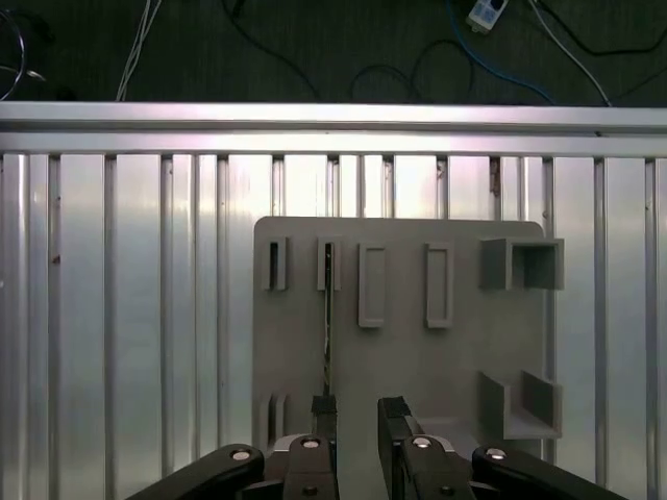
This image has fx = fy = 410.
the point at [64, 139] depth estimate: 28.9 centimeters
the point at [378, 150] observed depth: 30.0 centimeters
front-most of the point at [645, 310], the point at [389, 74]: the point at [645, 310]
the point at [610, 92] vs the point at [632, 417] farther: the point at [610, 92]
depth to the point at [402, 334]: 29.1 centimeters
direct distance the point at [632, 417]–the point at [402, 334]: 18.6 centimeters
